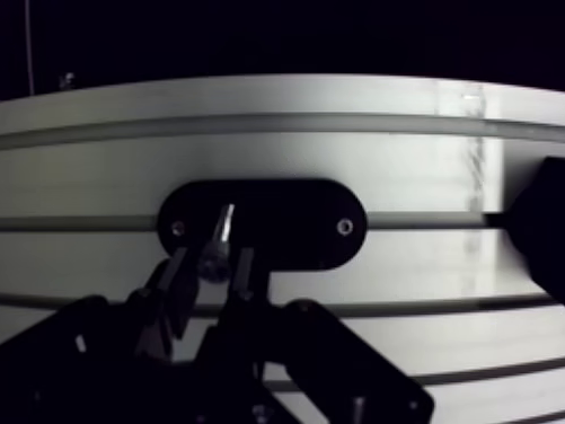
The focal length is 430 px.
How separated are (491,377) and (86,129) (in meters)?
0.286

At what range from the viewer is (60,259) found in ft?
0.748

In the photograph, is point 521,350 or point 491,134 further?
point 521,350

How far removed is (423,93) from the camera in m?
0.203

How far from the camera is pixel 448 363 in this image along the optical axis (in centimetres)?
23.5

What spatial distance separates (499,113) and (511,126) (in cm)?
1.4

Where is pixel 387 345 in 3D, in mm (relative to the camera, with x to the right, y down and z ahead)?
(60, 76, 234)

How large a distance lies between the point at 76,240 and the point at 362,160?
16.3cm

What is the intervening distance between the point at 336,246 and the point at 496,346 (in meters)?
0.126

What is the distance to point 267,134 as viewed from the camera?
0.210 metres

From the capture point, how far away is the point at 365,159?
21.2cm

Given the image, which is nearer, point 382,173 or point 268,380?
point 382,173

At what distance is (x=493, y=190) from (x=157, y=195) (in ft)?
0.584

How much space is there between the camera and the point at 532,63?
0.198 m

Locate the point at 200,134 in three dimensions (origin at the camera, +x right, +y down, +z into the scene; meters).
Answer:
(-0.041, -0.039, 0.211)

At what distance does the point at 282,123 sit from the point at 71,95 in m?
0.115

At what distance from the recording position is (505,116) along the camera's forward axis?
0.203 m

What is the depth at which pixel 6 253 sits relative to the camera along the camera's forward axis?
0.751 ft

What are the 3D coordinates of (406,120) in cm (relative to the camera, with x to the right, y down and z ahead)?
(6.3, -4.7, 21.1)

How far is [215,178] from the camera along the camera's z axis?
21.6cm
